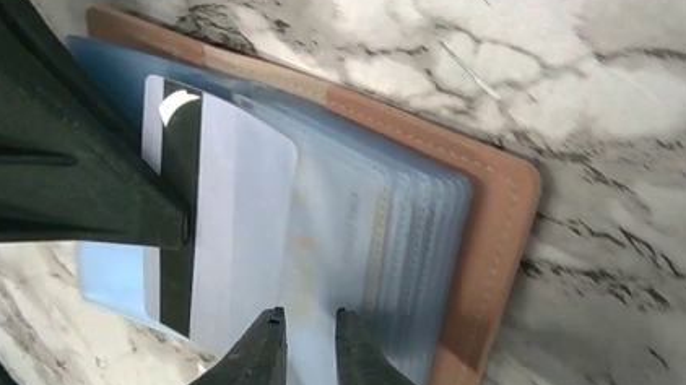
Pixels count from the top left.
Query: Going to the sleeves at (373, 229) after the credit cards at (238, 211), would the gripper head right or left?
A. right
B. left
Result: A. right
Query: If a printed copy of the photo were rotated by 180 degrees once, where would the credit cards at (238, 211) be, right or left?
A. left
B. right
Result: B. right
